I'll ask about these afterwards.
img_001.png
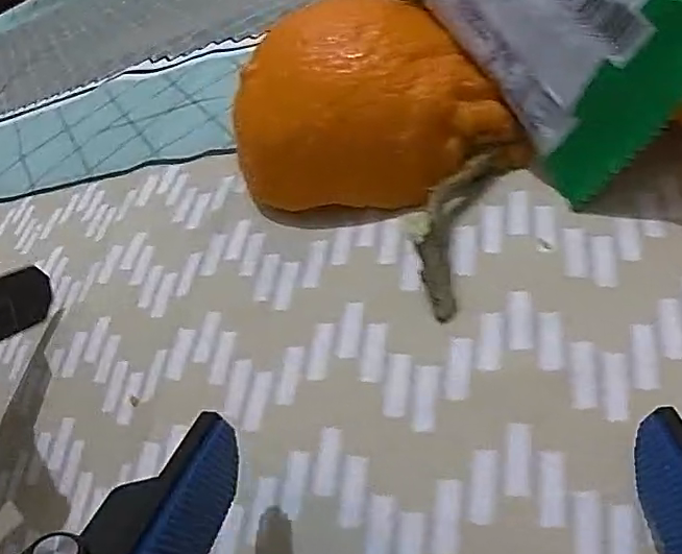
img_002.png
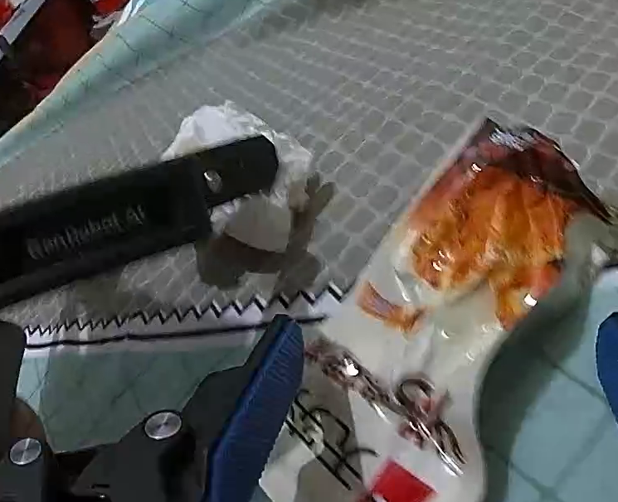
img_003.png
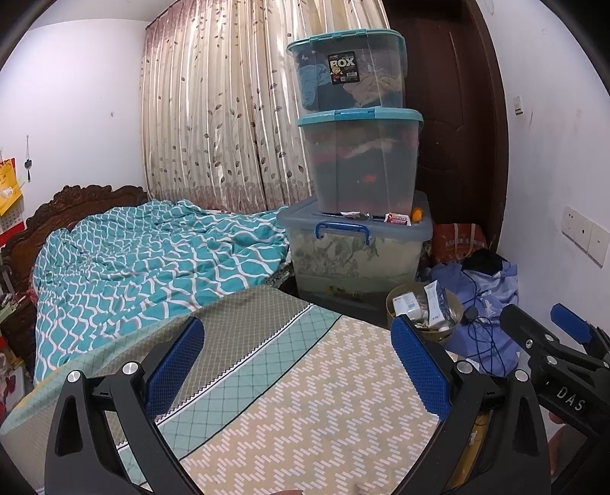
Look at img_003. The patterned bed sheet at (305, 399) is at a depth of 32 cm.
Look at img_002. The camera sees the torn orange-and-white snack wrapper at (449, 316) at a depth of 12 cm.
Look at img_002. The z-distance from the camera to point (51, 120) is 46 cm.
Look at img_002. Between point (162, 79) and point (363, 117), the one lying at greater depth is point (162, 79).
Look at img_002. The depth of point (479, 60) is 20 cm.
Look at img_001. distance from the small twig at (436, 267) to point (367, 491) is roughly 6 cm
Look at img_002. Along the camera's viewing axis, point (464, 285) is 12 cm out.
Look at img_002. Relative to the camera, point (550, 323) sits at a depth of 12 cm.
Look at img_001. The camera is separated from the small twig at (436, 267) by 16 cm.
